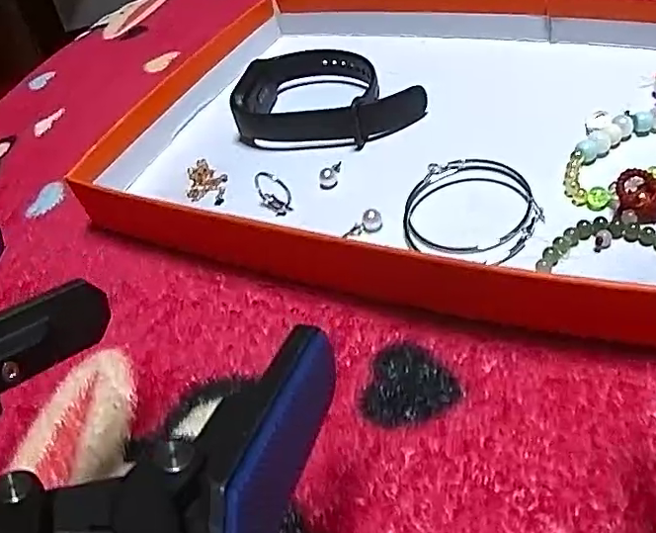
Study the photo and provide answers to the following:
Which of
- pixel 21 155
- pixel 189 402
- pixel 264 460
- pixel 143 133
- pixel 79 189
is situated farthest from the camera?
pixel 21 155

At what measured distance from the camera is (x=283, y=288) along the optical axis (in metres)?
0.227

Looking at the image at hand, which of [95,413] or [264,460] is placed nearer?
[264,460]

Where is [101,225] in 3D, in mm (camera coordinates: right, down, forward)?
(-117, -16, 294)

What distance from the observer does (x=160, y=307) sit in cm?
24.1

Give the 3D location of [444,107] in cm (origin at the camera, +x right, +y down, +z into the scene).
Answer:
(5.4, -7.5, 27.6)

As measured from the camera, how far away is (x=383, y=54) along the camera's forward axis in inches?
13.04

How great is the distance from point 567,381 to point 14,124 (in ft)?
1.555

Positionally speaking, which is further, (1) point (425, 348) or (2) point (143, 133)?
(2) point (143, 133)

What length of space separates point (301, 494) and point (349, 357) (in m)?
0.050

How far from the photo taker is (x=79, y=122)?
410 mm

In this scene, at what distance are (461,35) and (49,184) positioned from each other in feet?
0.883

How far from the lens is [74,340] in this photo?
0.533 feet

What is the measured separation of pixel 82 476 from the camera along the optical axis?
0.635ft

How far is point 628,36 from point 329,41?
184 mm

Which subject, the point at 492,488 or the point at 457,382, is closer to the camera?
the point at 492,488

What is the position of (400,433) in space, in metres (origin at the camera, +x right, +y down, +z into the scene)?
(0.019, 0.049, 0.172)

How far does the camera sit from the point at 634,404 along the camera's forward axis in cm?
15.3

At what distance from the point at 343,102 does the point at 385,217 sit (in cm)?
9.5

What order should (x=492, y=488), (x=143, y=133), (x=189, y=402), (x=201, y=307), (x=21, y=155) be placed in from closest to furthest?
(x=492, y=488) → (x=189, y=402) → (x=201, y=307) → (x=143, y=133) → (x=21, y=155)

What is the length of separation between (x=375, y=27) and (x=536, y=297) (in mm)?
239

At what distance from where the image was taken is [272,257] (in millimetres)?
219

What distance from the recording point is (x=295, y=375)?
108mm
